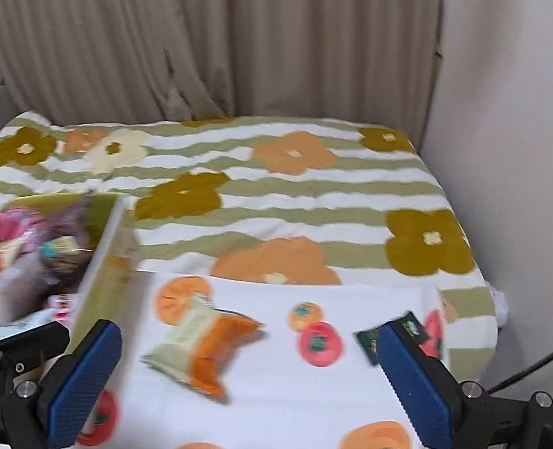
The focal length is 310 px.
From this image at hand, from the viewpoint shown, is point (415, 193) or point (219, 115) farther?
point (219, 115)

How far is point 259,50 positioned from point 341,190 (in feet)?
2.54

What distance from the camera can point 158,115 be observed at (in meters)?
1.38

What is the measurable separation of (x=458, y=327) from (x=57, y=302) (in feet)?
2.36

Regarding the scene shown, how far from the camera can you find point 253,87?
132.3 centimetres

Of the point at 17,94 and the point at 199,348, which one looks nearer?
the point at 199,348

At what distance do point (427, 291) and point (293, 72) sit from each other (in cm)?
118.5

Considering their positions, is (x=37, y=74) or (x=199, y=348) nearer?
(x=199, y=348)

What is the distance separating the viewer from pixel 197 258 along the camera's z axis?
68.2cm

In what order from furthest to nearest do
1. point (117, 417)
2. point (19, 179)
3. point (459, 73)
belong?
point (459, 73), point (19, 179), point (117, 417)

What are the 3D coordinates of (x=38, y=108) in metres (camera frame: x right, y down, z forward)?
(-1.287, -0.674, 1.201)

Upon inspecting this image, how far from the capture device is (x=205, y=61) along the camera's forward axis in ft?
3.95

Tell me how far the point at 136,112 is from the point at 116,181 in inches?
25.20

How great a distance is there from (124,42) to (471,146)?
155.6cm

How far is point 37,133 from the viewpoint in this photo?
102.9cm

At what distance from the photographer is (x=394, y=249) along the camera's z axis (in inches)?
28.21

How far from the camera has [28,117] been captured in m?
1.05

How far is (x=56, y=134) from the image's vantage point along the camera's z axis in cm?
109.0

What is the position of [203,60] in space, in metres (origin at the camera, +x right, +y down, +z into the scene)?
(-0.313, -0.747, 1.202)

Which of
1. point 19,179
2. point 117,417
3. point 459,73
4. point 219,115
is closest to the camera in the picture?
point 117,417

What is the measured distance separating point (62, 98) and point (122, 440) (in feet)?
5.47

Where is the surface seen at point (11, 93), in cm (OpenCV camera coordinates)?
(-139.4, -74.6, 104.5)

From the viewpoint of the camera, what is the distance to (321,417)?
0.29m
